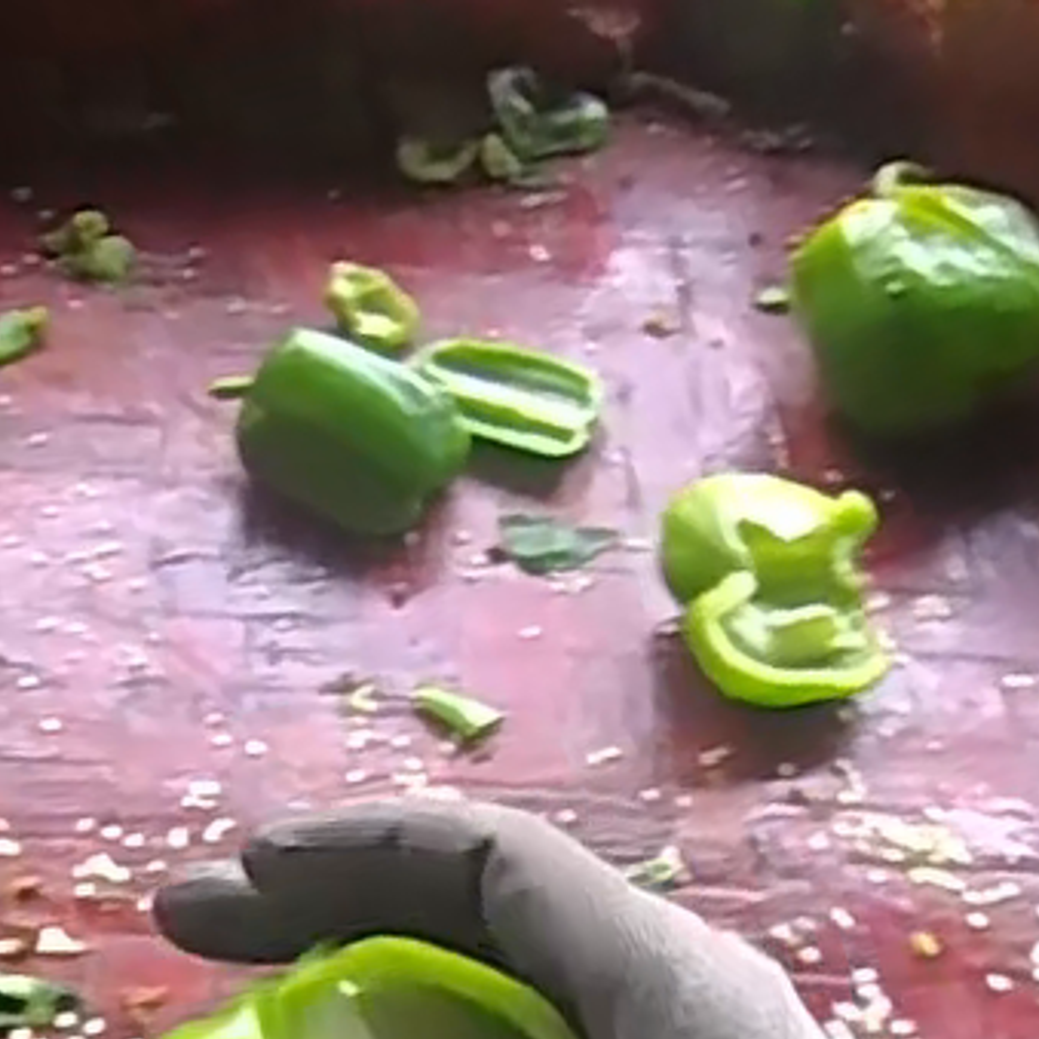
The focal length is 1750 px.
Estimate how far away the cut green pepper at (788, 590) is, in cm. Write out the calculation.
Edges: (762, 472), (764, 708)
Physical size: about 7.5 cm
Size in pixels = sqrt((764 - 762)^2 + (708 - 472)^2) = 236 px
Distance = focal length * physical size / size in pixels = 1750 * 7.5 / 236 = 55.6 cm
